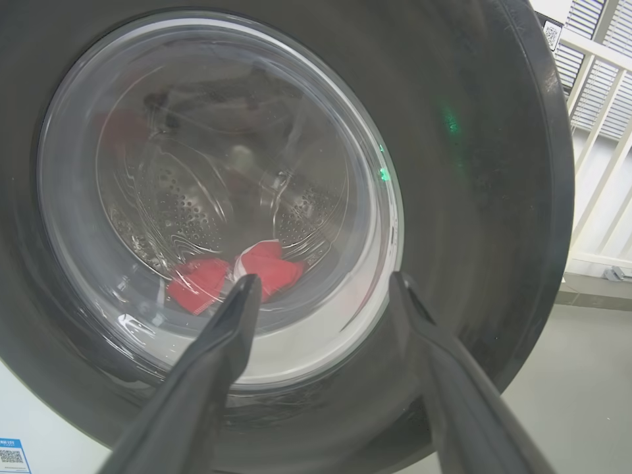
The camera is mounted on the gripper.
What's the camera's distance to pixel 605,272? Answer in a sentence.
=> Its depth is about 59.8 inches.
What distance separates pixel 568,68 from pixel 569,293? Answer in a sentence.
=> I'd say 36.5 inches.
What's the camera's distance to pixel 569,293? Tell me briefly.
=> Roughly 52.8 inches.
Tell me the distance from the camera to pixel 568,68. Tell me briefly.
=> Roughly 46.6 inches from the viewpoint.
Looking at this photo, what's the depth of pixel 18,97? Answer in a sentence.
=> Pixel 18,97 sits about 9.6 inches away.
Determine whether pixel 588,361 or pixel 103,151 is closer to the camera. Answer in a sentence.
=> It looks like pixel 103,151 is nearer.
